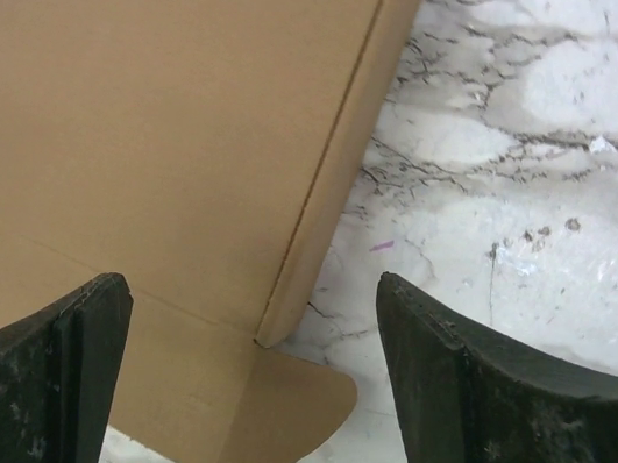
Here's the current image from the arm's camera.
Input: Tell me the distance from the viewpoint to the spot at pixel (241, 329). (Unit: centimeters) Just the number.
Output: 20.0
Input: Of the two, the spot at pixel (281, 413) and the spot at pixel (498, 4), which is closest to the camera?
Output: spot at pixel (281, 413)
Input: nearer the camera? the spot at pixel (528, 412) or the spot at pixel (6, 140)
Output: spot at pixel (528, 412)
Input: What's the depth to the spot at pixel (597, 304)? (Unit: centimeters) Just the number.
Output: 22.9
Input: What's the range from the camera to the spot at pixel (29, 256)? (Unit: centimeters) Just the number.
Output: 22.0
